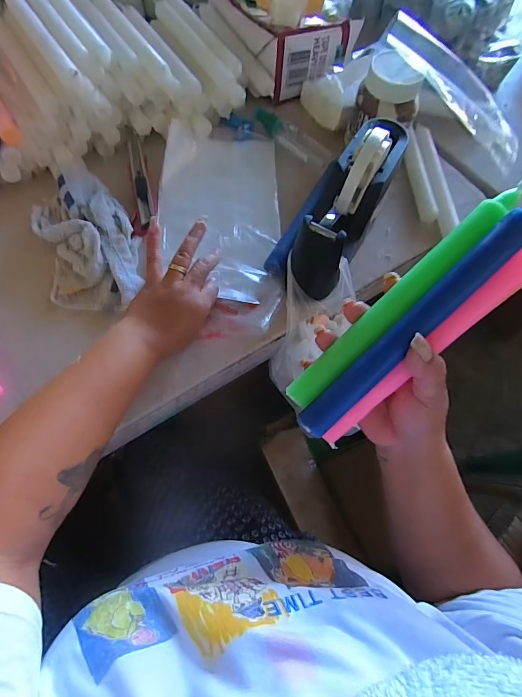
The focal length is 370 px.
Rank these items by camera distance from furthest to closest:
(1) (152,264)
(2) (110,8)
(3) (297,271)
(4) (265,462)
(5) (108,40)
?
(4) (265,462)
(2) (110,8)
(5) (108,40)
(3) (297,271)
(1) (152,264)

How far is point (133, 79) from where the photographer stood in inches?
19.24

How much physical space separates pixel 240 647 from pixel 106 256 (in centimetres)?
39.7

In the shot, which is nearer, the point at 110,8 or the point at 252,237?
the point at 252,237

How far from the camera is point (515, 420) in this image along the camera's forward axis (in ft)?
4.035

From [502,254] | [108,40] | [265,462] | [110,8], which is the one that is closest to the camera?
[502,254]

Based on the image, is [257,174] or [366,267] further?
[257,174]

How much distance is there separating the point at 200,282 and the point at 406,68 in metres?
0.358

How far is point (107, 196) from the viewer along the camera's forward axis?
17.90 inches

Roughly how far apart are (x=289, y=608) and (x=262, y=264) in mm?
348

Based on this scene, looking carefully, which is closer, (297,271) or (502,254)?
(502,254)

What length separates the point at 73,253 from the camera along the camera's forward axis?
0.431 m

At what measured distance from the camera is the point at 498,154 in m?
0.554

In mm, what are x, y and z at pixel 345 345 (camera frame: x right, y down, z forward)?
(62, -1, 278)

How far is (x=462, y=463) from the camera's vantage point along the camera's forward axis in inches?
47.98

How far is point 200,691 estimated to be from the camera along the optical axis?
0.176m

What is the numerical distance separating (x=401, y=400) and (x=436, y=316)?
7.0cm

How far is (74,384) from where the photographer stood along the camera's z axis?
293 mm

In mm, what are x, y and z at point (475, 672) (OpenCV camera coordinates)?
(80, 121, 135)

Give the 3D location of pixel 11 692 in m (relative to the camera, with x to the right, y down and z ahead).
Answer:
(-0.129, 0.179, 0.174)

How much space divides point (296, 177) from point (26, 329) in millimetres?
395

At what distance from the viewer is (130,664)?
0.610 ft

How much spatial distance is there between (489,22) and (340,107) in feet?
0.867
